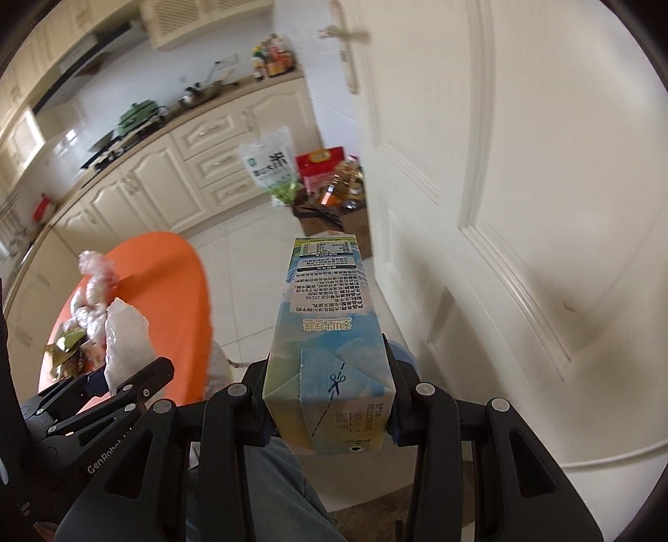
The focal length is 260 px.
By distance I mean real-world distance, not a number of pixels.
Calculate the distance from the point at (185, 254) to the point at (240, 169). No need to be exact.
Answer:
1.2m
The point at (239, 256) closer than 2.7m to the lens? (yes/no)
Answer:
yes
Give me the range from the camera to the point at (535, 294). No need to be exact.
Answer:
0.2m
Quick one: depth of the point at (185, 254)? No need to be exact.
Answer:
0.4m
Which of the point at (412, 352) and the point at (240, 169) is at the greater distance from the camera?
Answer:
the point at (240, 169)
In this picture, how far from the camera is the point at (291, 111)? No need to be exact.
Answer:
1.2m
what depth is the point at (263, 169) at
No need to be exact.
Answer:
1.4m
